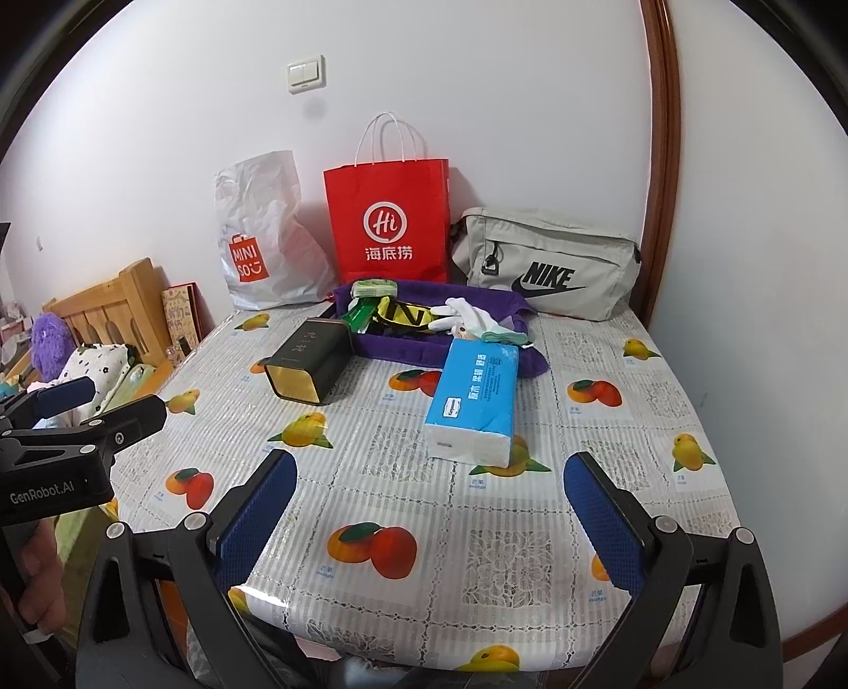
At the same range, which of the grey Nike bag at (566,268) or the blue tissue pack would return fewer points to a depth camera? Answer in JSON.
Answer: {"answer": "the blue tissue pack"}
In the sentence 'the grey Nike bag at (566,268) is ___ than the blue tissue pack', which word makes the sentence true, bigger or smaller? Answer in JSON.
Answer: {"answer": "bigger"}
